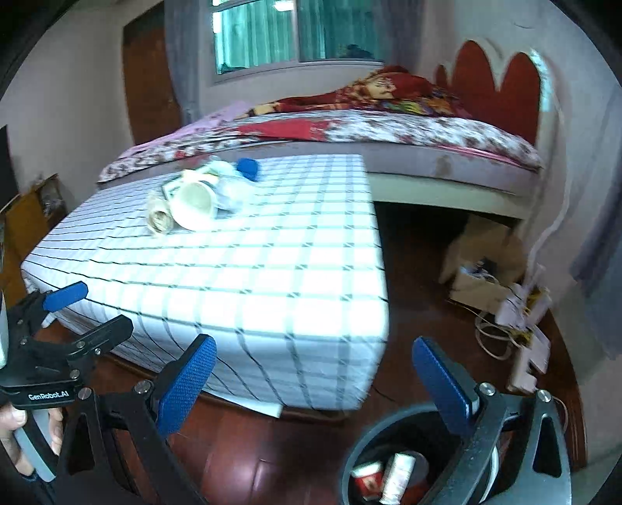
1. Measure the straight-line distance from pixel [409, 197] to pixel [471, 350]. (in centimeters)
Just about 51.9 centimeters.
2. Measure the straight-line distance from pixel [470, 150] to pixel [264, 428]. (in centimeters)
Just about 97.7 centimeters.
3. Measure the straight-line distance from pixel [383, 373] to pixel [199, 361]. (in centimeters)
Just about 57.7 centimeters.
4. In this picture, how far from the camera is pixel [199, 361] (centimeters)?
Somewhere near 9.1 centimeters.
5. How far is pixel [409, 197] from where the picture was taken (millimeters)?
Its depth is about 703 millimeters.
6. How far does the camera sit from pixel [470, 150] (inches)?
Pixel [470, 150] sits about 22.2 inches away.
